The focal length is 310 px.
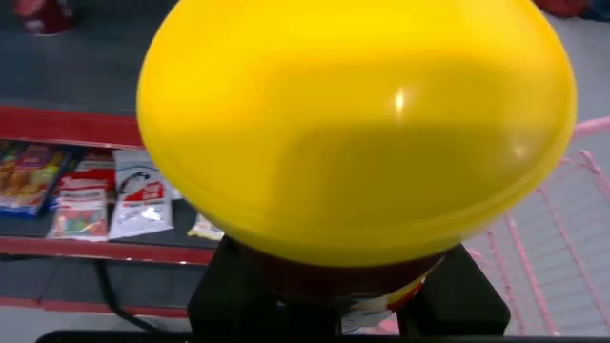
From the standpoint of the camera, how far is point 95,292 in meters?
0.995

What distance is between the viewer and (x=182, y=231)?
28.26 inches

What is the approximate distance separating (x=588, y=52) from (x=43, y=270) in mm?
3384

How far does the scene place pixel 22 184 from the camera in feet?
2.372

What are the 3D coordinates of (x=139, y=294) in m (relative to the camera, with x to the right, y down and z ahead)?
(-0.518, 0.378, 0.998)

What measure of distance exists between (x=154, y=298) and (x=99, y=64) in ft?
2.672

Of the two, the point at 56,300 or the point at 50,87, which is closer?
the point at 50,87

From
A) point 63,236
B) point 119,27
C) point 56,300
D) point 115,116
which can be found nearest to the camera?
point 115,116

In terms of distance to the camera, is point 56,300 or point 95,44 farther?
point 56,300

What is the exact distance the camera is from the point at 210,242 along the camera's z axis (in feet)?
2.323

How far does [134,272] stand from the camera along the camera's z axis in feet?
3.375

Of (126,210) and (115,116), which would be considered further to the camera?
(126,210)

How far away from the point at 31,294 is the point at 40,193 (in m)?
0.484

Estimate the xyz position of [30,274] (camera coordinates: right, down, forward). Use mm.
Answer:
(-865, 314, 1007)

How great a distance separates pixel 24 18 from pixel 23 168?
0.476 meters

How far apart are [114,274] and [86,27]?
829 mm

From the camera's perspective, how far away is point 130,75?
40.6cm

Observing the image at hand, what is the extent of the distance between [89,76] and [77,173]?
0.441 metres

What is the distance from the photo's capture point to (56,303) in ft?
3.222

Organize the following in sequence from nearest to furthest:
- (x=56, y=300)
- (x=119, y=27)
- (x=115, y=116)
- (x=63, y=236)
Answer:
(x=115, y=116), (x=119, y=27), (x=63, y=236), (x=56, y=300)

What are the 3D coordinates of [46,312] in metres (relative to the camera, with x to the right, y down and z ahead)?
(-0.821, 0.438, 1.014)

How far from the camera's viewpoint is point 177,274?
3.392 feet

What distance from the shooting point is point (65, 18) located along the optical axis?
44.3 cm
